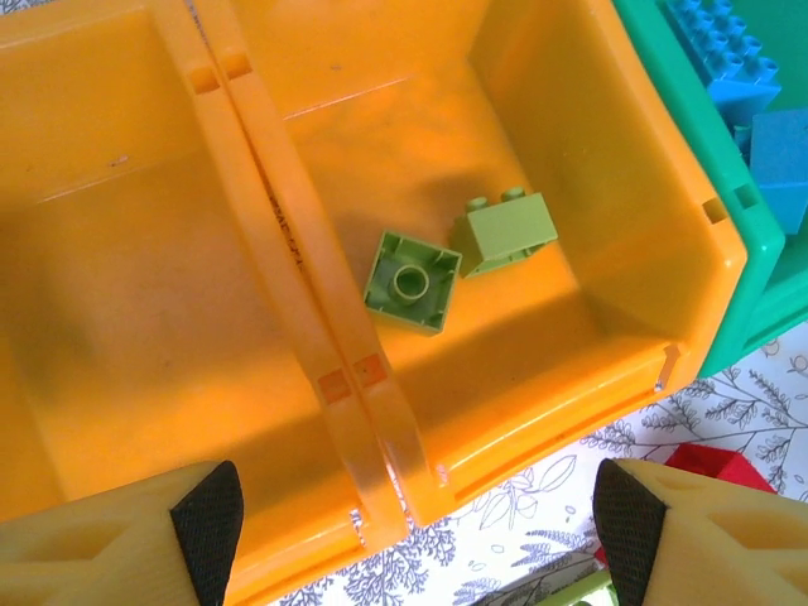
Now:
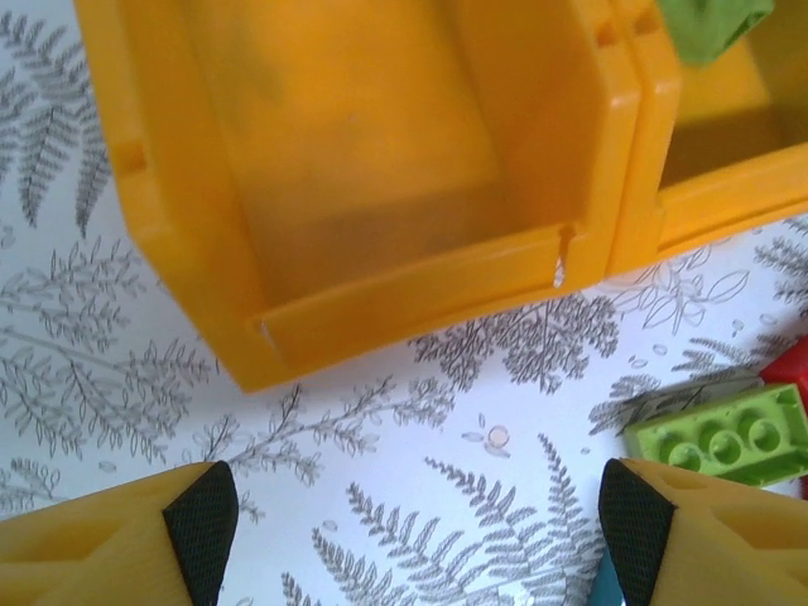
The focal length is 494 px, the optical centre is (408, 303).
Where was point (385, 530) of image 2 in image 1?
out of view
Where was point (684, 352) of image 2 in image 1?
[522, 547]
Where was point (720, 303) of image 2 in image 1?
[551, 491]
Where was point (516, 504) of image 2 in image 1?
out of view
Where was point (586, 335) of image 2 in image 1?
[424, 547]
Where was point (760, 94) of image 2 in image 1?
[570, 282]
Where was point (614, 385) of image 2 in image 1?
[456, 593]
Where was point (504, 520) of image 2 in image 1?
out of view
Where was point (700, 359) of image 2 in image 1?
[537, 550]
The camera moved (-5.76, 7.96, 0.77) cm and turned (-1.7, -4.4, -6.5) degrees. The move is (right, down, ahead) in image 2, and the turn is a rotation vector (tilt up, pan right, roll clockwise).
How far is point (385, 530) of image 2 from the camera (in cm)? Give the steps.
Same point in image 1: out of view, so can't triangulate
Depth ≈ 17.5 cm
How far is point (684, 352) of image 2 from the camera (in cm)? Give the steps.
Same point in image 1: (522, 547)
Lens distortion: small
With the camera's turn undone = (522, 547) rotated by (1.7, 4.4, 6.5) degrees = (533, 547)
Parallax in y = 547 − 352 = 195 px
Pixels from centre = 547 − 303 = 244 px
Depth = (focal length × move down − pixels from centre × move ahead) ÷ parallax = (494 × 7.96 − 244 × 0.77) ÷ 195 = (3932.24 − 187.88) ÷ 195 = 3744.36 ÷ 195 = 19.2 cm
